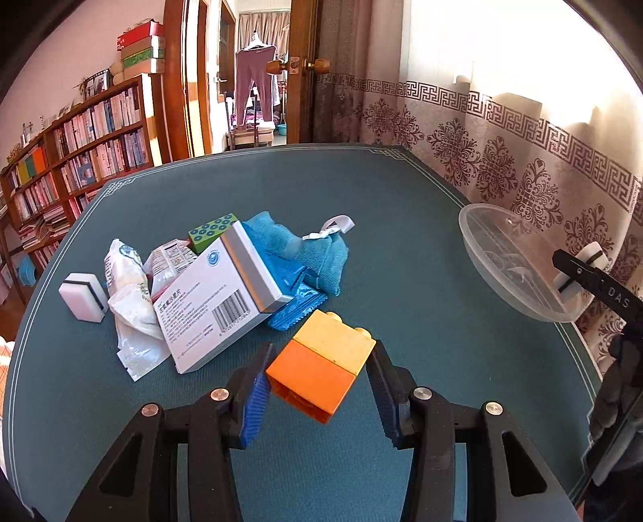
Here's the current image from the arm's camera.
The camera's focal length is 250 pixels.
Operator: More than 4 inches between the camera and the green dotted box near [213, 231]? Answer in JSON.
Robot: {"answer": true}
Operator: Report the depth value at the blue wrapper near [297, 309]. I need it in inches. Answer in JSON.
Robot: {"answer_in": 7.8}
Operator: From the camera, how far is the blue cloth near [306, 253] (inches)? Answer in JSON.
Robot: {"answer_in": 8.3}
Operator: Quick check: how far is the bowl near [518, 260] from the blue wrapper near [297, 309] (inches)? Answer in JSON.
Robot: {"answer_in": 12.9}
